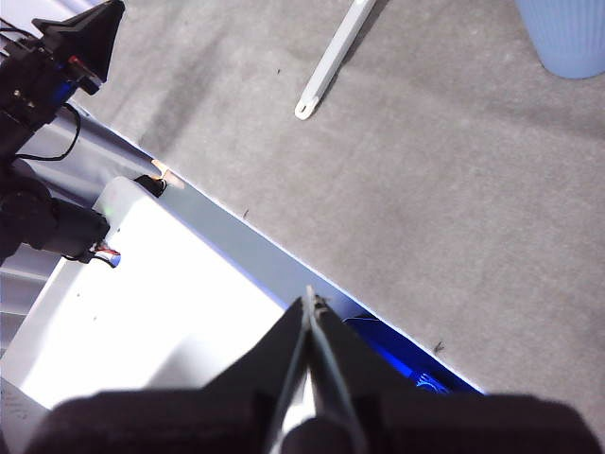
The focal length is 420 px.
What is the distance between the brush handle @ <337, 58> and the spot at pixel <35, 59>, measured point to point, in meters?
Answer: 0.277
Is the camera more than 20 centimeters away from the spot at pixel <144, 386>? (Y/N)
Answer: Y
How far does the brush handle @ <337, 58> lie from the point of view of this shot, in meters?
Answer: 0.404
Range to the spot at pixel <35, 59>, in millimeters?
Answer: 391
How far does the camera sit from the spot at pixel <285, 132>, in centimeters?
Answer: 42.0
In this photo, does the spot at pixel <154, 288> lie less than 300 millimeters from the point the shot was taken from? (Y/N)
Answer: N
